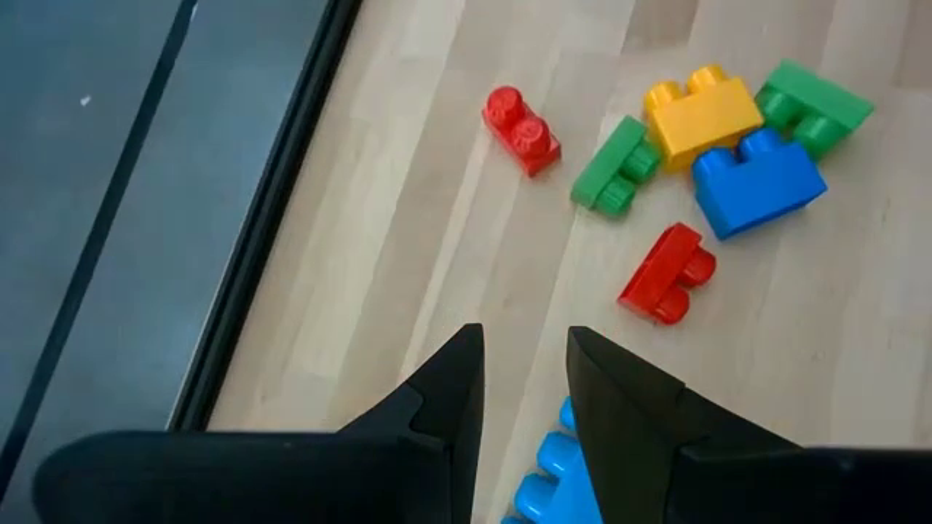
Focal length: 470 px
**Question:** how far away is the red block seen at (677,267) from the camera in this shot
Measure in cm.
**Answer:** 30.8 cm.

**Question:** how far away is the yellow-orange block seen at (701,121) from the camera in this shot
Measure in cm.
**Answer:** 32.1 cm.

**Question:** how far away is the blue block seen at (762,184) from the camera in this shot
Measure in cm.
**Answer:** 30.5 cm.

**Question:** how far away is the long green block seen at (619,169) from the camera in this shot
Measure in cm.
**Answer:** 33.4 cm.

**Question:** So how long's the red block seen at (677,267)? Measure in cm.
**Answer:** 6.3 cm.

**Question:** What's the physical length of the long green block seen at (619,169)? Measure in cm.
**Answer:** 6.1 cm.

